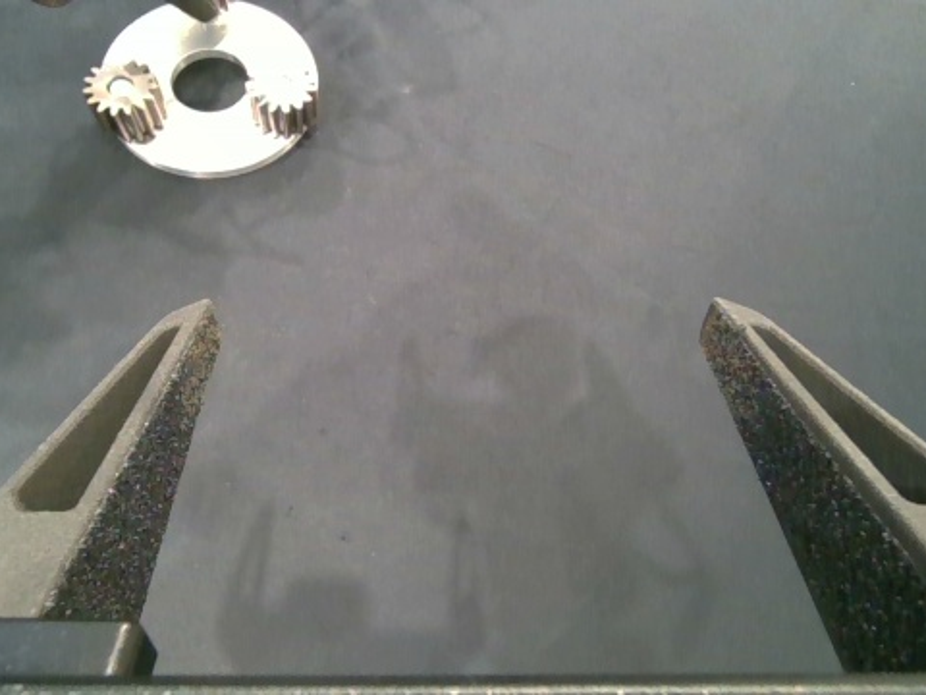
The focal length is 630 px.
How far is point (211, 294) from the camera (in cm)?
36.6
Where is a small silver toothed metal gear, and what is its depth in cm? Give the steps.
Pixel: (126, 103)
Edges: (119, 66), (131, 142)
Apparent size = √((131 - 119)² + (142 - 66)²) = 77 px
Physical size ≈ 4.4 cm
Distance from the camera = focal length × physical size / apparent size = 630 × 4.4 / 77 = 36.0 cm
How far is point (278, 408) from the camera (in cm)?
34.8
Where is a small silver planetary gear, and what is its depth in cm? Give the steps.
Pixel: (197, 143)
Edges: (87, 88), (317, 88)
Apparent size = 317 - 87 = 230 px
Physical size ≈ 13.8 cm
Distance from the camera = focal length × physical size / apparent size = 630 × 13.8 / 230 = 37.8 cm
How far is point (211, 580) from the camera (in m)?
0.317
